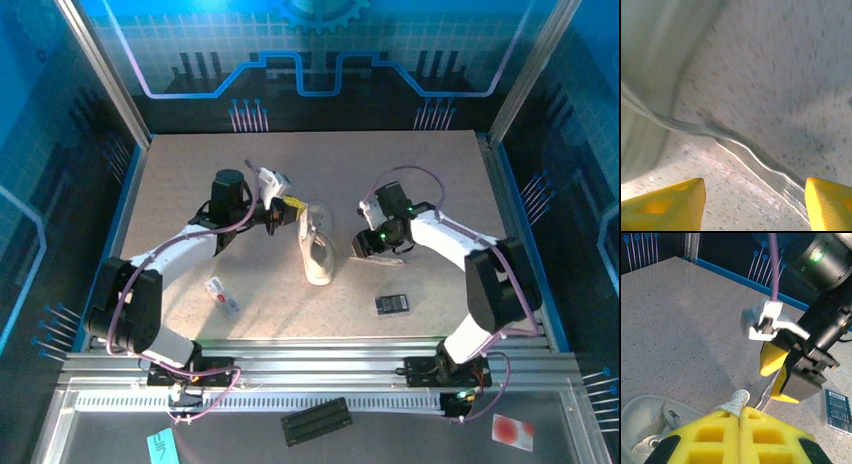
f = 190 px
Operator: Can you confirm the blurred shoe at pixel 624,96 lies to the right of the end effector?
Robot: no
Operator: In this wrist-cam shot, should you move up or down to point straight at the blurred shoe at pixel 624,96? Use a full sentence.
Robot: Seen from the hand camera, aiming at the blurred shoe at pixel 624,96 calls for a shift up.
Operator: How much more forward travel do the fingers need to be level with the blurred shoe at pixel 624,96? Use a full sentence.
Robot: Looking down the gripper's axis, the fingertips are behind the blurred shoe at pixel 624,96 by 3.3 cm.
